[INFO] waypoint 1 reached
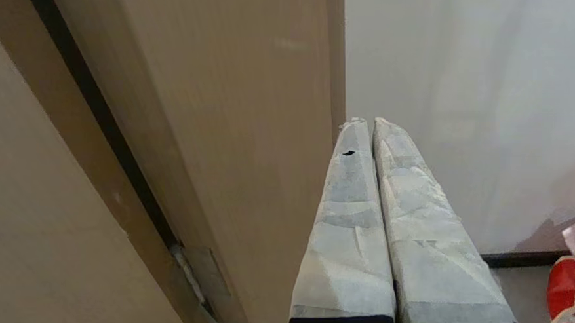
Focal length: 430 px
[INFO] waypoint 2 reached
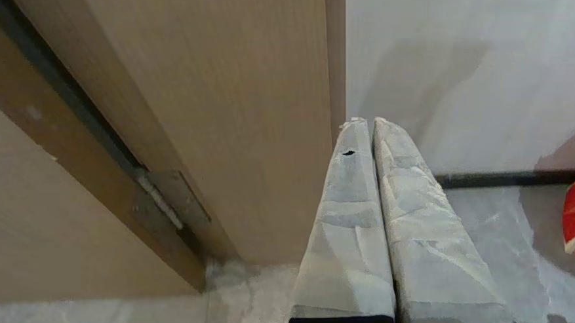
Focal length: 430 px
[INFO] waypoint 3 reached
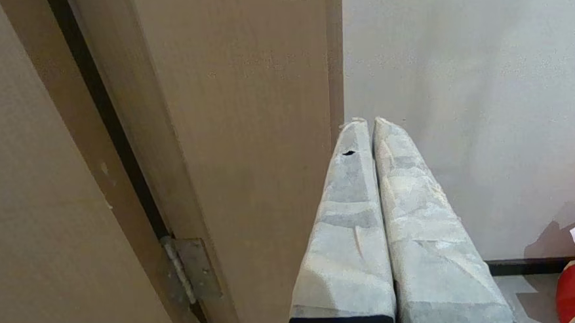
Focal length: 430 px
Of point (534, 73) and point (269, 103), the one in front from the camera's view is point (269, 103).
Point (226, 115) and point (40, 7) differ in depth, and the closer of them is point (40, 7).
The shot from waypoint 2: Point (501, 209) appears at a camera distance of 827 mm.
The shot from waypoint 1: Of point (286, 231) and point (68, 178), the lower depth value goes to point (68, 178).
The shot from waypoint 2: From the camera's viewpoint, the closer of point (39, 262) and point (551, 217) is point (39, 262).
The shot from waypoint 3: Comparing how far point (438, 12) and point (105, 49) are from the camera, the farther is point (438, 12).
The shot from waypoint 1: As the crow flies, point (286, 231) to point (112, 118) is 264 mm.
